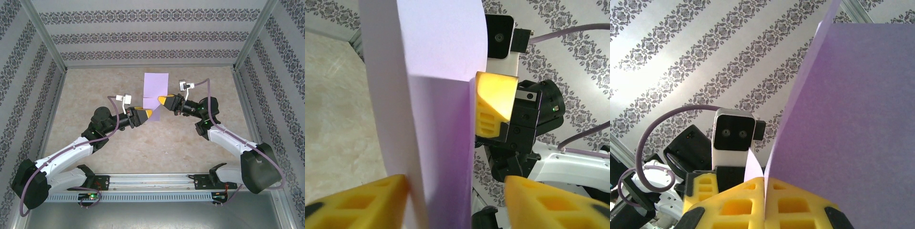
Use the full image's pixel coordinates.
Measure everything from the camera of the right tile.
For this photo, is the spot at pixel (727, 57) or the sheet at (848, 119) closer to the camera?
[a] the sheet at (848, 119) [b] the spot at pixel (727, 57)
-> a
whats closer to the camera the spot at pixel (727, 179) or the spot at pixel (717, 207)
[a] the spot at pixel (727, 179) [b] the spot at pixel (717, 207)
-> b
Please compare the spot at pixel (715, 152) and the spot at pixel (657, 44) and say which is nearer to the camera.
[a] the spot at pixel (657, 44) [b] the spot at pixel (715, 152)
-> b
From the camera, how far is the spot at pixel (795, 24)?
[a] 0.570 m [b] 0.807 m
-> a
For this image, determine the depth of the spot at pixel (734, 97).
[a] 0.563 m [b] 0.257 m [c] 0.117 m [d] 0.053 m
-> a
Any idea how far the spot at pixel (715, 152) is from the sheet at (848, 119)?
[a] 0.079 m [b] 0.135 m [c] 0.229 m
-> b
